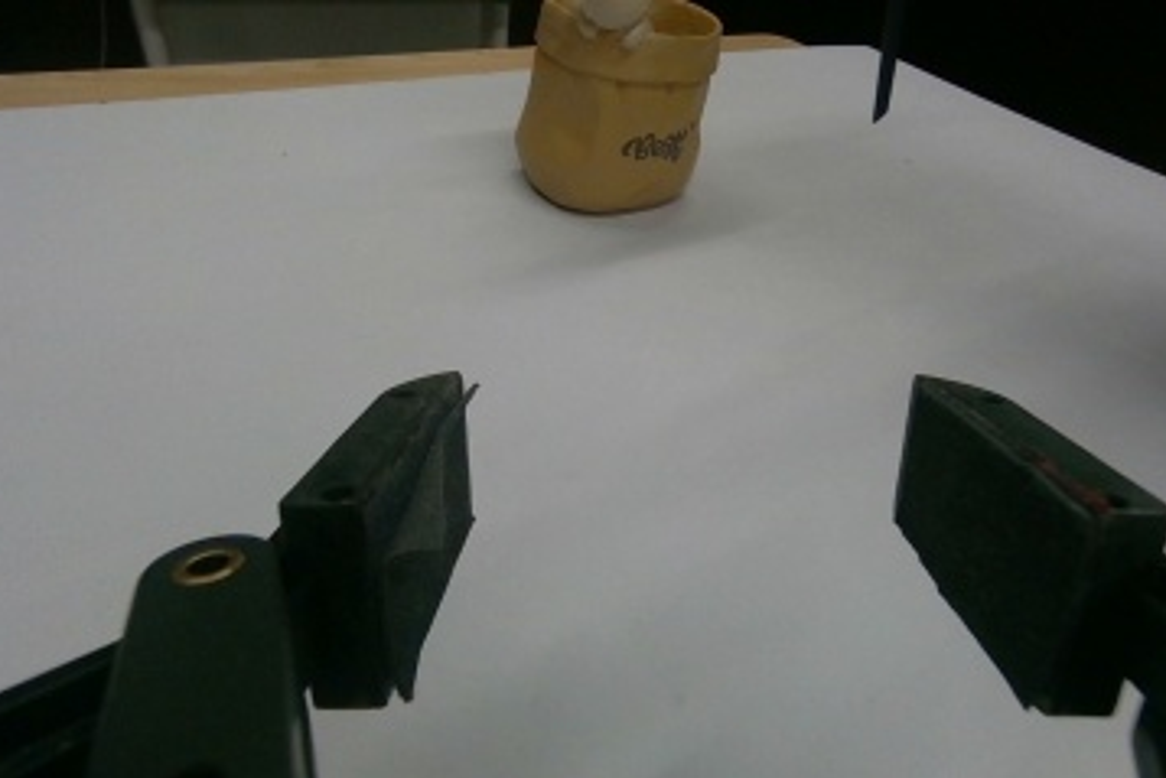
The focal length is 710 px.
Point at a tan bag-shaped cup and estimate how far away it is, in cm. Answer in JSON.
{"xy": [607, 138], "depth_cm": 29.6}
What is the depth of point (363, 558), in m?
0.07
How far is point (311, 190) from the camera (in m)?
0.30
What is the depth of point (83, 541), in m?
0.17
